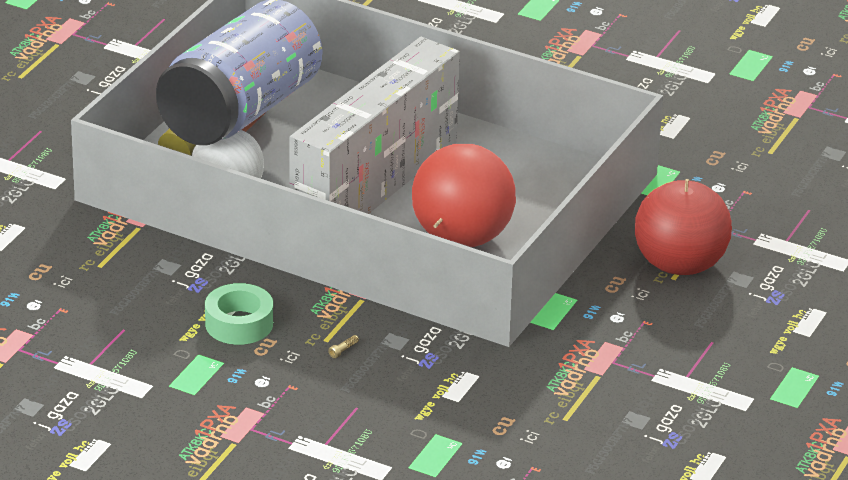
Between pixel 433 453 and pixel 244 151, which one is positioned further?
pixel 244 151

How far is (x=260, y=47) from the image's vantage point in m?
2.596

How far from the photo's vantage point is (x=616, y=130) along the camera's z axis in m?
2.676

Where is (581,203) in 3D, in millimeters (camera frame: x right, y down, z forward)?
(119, -27, 2545)

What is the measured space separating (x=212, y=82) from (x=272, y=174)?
141 millimetres

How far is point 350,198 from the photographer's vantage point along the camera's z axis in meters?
2.591

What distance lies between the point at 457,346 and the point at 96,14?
21.47 inches

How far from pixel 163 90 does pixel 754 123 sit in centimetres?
49.8

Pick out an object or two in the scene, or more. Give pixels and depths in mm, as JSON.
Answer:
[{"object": "box", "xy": [380, 129], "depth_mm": 2593}, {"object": "bolt", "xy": [342, 346], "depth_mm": 2480}]

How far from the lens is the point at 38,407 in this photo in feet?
7.957

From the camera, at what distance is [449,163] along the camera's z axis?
2.549 meters

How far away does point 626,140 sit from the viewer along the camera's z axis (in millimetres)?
2595

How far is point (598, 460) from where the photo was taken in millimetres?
2391

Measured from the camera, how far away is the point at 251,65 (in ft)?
8.460

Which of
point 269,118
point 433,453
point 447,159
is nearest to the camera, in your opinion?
point 433,453

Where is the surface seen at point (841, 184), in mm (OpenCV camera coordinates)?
(331, -44, 2679)

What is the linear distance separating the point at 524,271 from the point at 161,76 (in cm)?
32.5

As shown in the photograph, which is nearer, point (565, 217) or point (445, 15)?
point (565, 217)
